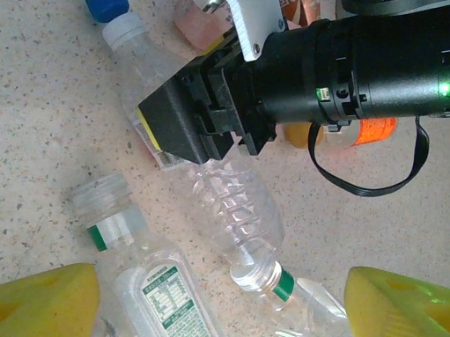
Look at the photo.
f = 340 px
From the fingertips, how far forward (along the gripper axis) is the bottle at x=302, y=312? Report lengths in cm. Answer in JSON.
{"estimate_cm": 14.6}
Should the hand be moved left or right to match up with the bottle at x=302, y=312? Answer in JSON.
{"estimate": "right"}
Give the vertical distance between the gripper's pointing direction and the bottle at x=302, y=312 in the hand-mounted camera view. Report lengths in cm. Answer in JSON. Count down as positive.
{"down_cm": 19.4}
